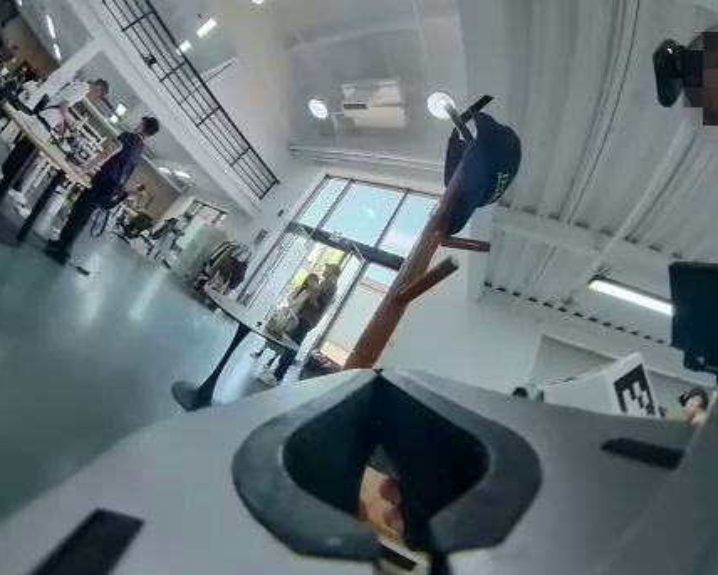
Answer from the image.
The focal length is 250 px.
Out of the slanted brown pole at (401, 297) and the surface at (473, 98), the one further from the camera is the surface at (473, 98).
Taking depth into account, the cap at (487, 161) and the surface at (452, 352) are 3.89 m apart.
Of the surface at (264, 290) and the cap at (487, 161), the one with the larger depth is the surface at (264, 290).
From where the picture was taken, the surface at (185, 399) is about 1.56 m away.
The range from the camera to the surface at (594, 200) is 1.42 m.
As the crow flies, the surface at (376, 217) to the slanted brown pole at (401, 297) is 5.33 m.
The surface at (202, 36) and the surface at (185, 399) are 7.17 m apart.
